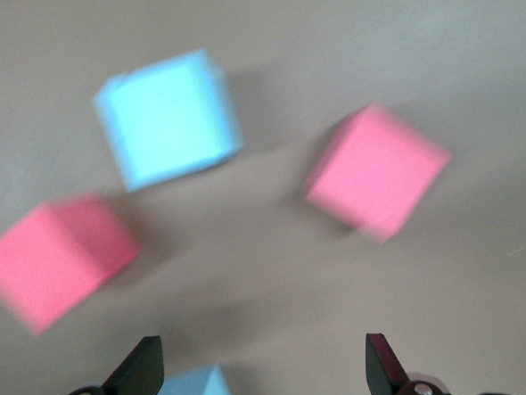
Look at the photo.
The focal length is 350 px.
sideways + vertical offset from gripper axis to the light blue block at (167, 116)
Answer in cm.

The sideways and vertical offset from the gripper's axis to the light blue block at (167, 116) is 6.0 centimetres to the left and 11.3 centimetres up.

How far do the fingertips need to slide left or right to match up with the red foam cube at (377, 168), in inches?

About 2.6 inches to the right, I think.

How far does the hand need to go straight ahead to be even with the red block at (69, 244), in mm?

Approx. 61 millimetres.

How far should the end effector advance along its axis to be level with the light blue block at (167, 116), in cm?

5.5 centimetres from the fingertips.

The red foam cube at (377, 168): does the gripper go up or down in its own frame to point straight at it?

In the gripper's frame, the vertical direction toward the red foam cube at (377, 168) is up.

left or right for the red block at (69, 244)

The answer is left.

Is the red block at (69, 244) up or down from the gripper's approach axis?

For pointing at the red block at (69, 244), the required vertical shift in the end effector's frame is up.

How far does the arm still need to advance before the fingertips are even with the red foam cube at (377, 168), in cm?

The red foam cube at (377, 168): 5.6 centimetres.

